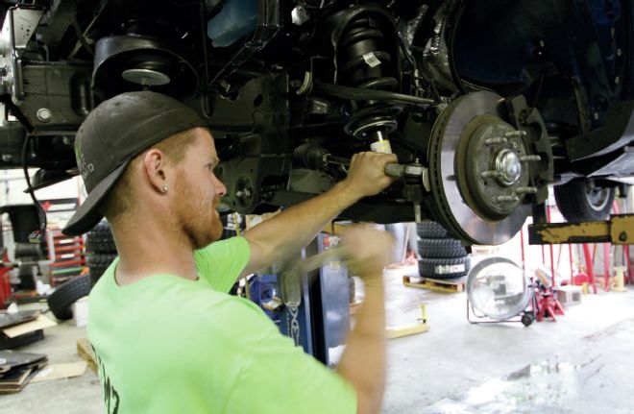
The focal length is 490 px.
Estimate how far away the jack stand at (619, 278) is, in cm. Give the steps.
Edge pixels: (618, 266), (618, 291)
True span ~ 32.5 cm
Apparent span = 291 - 266 = 25 px
Distance from the camera = focal length * true span / apparent span = 490 * 32.5 / 25 = 637.0 cm
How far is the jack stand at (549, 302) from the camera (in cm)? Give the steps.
Edge pixels: (550, 288), (550, 320)
True span ~ 33.3 cm
Apparent span = 320 - 288 = 32 px
Distance from the camera = focal length * true span / apparent span = 490 * 33.3 / 32 = 509.9 cm
